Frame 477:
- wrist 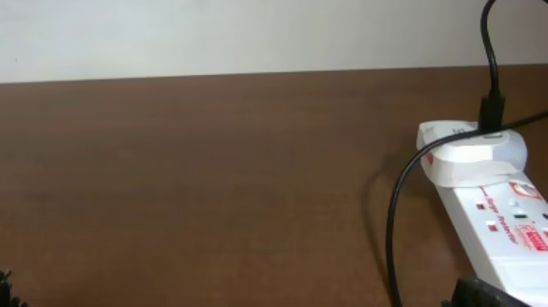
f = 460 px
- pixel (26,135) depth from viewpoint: 493mm
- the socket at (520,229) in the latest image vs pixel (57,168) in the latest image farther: Pixel (57,168) in the latest image
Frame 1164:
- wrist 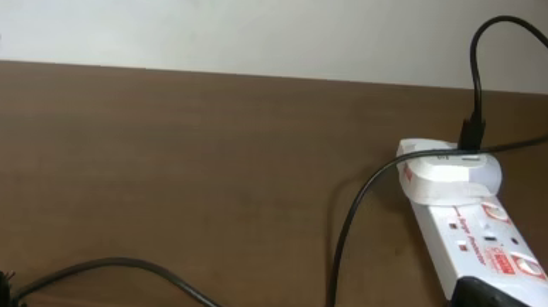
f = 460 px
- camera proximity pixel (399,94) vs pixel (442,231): Pixel (442,231)
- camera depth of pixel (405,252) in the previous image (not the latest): 341mm
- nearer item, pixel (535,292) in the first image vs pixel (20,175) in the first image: Pixel (535,292) in the first image
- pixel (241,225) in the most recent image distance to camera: 366mm
